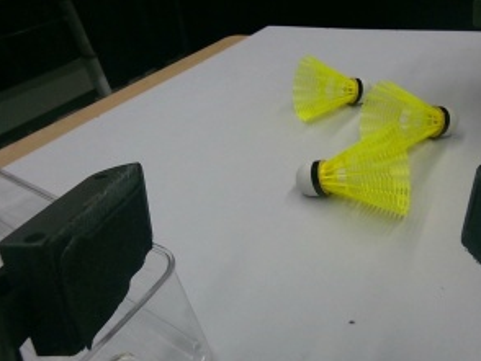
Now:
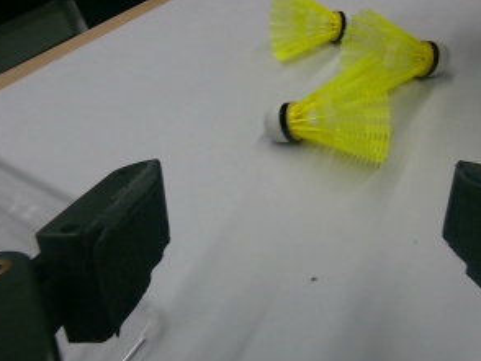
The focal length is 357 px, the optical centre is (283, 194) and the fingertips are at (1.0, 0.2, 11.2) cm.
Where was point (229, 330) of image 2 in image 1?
out of view
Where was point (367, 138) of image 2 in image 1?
[391, 193]
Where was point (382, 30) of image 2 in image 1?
[397, 97]
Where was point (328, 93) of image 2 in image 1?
[356, 153]
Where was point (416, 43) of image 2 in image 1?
[428, 108]
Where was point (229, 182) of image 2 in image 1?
[265, 232]
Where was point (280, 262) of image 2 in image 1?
[319, 305]
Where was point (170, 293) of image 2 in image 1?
[219, 335]
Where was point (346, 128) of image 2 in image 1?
[372, 183]
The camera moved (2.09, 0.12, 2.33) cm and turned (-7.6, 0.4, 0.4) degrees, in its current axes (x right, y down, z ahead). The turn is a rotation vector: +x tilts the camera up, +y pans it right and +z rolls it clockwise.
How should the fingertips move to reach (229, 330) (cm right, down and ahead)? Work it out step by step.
In image 1: out of view, so can't triangulate
Depth by eye ≈ 16.3 cm
Right of the camera = (x - centre x) * depth / focal length = (229 - 283) * 16.3 / 357 = -2.5 cm
Down from the camera = (y - centre y) * depth / focal length = (330 - 194) * 16.3 / 357 = 6.2 cm
Offset = (right, down, depth) - fingertips = (-2.5, 6.2, 16.3) - (1.0, 0.2, 11.2) = (-3.5, 6.0, 5.1) cm
If I closed now, would that point be between the fingertips? no
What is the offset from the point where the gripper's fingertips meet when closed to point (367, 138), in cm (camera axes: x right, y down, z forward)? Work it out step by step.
In image 1: (391, 193)
Lens distortion: small
Corrected for the turn = (391, 193) rotated by (7.6, -0.4, -0.4) degrees = (389, 145)
Parallax in x = 389 - 367 = 22 px
Pixels from centre = 389 - 283 = 106 px
Depth = (focal length * move right - pixels from centre * move ahead) / parallax = (357 * 2.09 - 106 * 2.33) / 22 = (746.13 - 246.98) / 22 = 499.15 / 22 = 22.7 cm
Right of the camera = (x - centre x) * depth / focal length = (367 - 283) * 22.7 / 357 = 5.3 cm
Down from the camera = (y - centre y) * depth / focal length = (138 - 194) * 22.7 / 357 = -3.6 cm
Offset = (right, down, depth) - fingertips = (5.3, -3.6, 22.7) - (1.0, 0.2, 11.2) = (4.3, -3.8, 11.5) cm
If I closed now, would that point be between the fingertips? no
